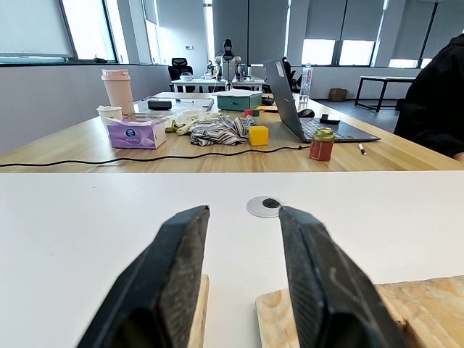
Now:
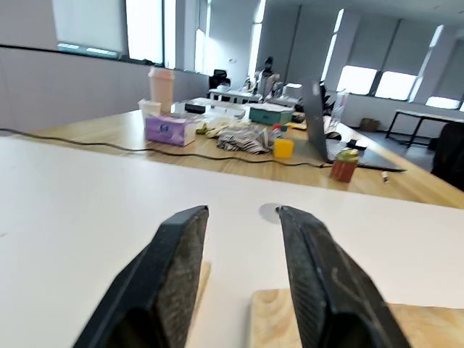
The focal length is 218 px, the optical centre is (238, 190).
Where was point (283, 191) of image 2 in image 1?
[266, 181]
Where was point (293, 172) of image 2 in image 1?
[273, 158]
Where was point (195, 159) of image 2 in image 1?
[170, 162]
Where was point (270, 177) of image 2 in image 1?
[251, 168]
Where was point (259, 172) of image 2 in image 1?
[239, 165]
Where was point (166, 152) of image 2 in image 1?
[138, 159]
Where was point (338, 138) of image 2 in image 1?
[311, 115]
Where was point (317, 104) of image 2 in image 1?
[285, 86]
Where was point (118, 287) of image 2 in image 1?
on the gripper
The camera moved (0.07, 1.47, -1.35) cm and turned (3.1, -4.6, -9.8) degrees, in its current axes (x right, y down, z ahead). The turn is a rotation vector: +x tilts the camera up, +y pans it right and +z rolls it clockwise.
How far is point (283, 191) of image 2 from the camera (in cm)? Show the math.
In image 1: (266, 181)
Lens distortion: small
Without the rotation = (266, 181) rotated by (-3.1, 4.6, 9.8) degrees = (284, 199)
Disparity in y = 199 - 191 = 8 px, too small to triangulate
Depth by eye ≈ 39.7 cm
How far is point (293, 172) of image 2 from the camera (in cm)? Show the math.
In image 1: (273, 158)
Lens distortion: small
Without the rotation = (273, 158) rotated by (-3.1, 4.6, 9.8) degrees = (295, 177)
Disparity in y = 177 - 172 = 5 px, too small to triangulate
Depth by eye ≈ 52.9 cm
